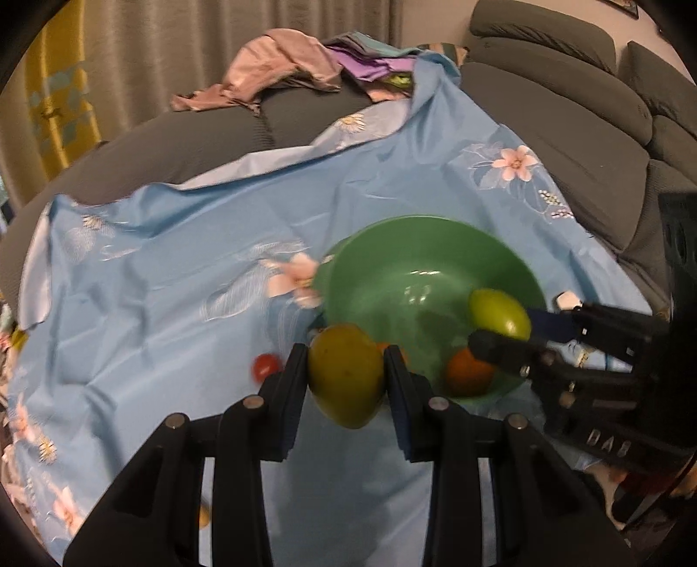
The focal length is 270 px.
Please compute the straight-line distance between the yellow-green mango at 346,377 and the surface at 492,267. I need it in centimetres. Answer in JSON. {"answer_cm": 24.5}
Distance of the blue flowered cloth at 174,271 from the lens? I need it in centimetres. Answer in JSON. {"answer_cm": 33.4}
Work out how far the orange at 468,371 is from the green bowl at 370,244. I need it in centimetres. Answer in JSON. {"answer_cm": 15.7}
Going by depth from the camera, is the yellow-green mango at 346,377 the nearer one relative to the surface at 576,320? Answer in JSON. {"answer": true}
